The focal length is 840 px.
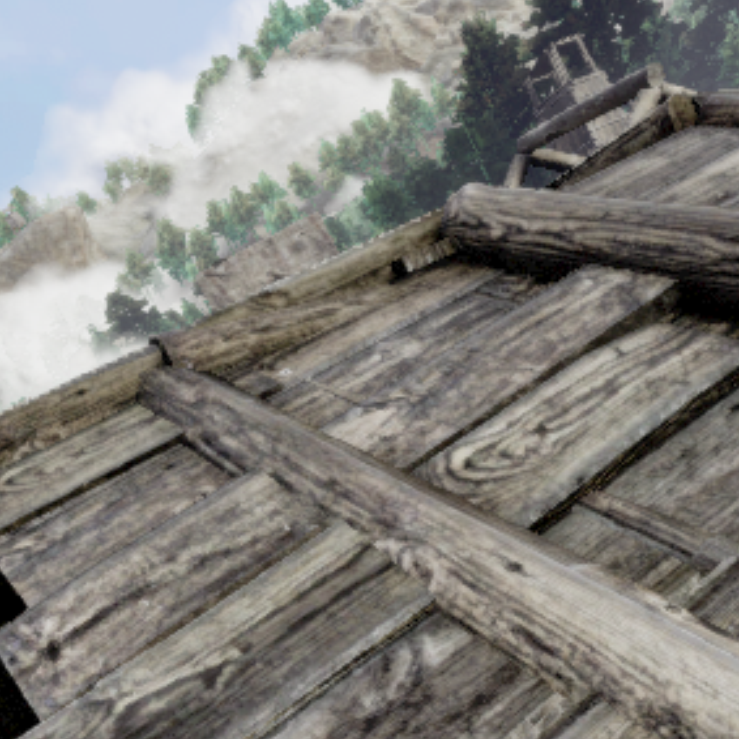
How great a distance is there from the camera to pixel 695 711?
1.87m

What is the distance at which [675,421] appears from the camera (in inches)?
122

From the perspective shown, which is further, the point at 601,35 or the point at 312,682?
the point at 601,35

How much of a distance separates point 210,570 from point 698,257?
2567mm

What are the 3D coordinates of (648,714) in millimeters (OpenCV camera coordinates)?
(704, 865, 1939)

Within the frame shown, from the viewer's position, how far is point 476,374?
3655mm

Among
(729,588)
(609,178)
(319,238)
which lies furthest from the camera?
(319,238)

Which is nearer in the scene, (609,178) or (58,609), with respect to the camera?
(58,609)

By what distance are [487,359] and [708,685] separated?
204 centimetres

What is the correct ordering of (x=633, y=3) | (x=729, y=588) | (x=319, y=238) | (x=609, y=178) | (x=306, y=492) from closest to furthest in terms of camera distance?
(x=729, y=588), (x=306, y=492), (x=609, y=178), (x=319, y=238), (x=633, y=3)

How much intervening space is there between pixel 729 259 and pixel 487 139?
198 ft

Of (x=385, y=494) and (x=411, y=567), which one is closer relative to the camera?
(x=411, y=567)

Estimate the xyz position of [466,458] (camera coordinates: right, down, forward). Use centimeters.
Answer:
(37, 35, 314)

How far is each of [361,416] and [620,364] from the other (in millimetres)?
1102

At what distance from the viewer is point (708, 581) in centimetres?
233

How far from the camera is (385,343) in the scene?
436cm

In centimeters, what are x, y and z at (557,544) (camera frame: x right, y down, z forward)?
(61, 57, 260)

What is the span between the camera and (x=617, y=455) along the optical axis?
2.96m

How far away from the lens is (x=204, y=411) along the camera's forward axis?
3908 millimetres

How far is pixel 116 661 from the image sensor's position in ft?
8.77

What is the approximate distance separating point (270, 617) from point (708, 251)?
2.57m

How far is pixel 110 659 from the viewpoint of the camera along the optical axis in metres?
2.69

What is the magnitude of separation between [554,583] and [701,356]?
1.50 m
